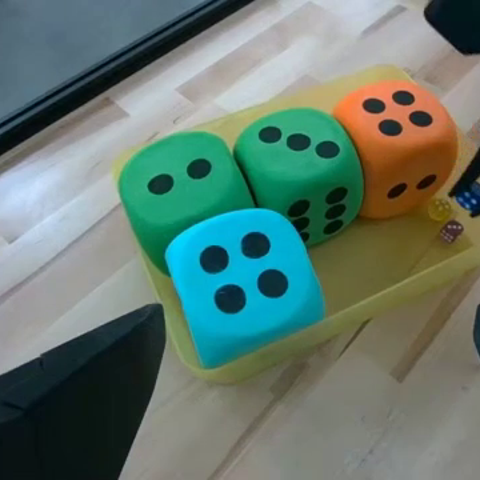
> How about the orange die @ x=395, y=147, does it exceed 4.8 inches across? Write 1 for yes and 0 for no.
0
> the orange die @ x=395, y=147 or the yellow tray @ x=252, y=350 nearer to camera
yellow tray
